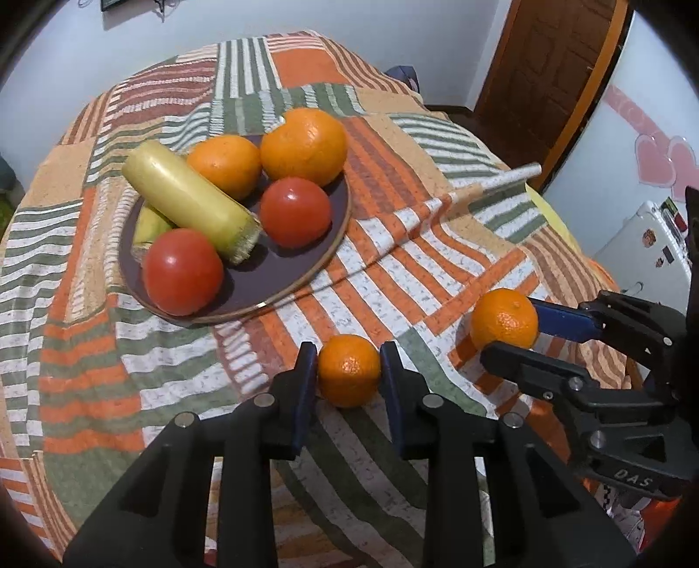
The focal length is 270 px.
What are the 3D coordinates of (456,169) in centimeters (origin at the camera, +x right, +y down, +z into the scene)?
(11.3, -11.9, 25.3)

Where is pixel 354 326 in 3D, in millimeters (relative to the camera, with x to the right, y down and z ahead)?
(2, 24, 148)

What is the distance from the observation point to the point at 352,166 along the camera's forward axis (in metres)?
0.226

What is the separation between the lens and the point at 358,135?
0.859 ft

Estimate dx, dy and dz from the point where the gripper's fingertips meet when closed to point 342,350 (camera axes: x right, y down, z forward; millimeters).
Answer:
(-3, -6, -19)

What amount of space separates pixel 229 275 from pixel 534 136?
2.048 meters

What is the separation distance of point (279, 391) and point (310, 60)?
0.532m

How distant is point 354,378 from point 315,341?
41 millimetres

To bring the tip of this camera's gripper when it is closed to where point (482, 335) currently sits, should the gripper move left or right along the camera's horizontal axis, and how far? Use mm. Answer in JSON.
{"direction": "right", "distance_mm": 63}

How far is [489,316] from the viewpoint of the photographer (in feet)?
0.376

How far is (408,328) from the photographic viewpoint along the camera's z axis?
0.483ft

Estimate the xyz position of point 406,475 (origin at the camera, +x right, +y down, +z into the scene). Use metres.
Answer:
(0.026, 0.090, 0.099)

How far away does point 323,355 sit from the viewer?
0.115 m

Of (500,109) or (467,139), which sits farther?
(500,109)

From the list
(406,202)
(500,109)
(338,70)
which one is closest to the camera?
(406,202)

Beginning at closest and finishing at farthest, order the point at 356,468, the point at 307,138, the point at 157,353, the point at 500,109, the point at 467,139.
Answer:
the point at 356,468 < the point at 157,353 < the point at 307,138 < the point at 467,139 < the point at 500,109

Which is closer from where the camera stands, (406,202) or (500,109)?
(406,202)

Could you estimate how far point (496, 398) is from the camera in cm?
12.3

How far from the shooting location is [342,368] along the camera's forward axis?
4.24 inches

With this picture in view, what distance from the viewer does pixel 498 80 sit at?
1.324 m

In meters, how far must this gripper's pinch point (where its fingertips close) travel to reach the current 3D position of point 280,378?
0.046

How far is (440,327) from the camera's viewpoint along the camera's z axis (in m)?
0.148

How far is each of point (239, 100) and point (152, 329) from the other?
33.3 centimetres

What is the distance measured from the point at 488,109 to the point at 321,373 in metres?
2.258

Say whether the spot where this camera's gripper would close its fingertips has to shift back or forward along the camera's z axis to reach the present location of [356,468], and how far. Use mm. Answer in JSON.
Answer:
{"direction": "back", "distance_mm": 27}

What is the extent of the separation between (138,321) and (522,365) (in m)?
0.217

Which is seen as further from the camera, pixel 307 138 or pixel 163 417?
pixel 307 138
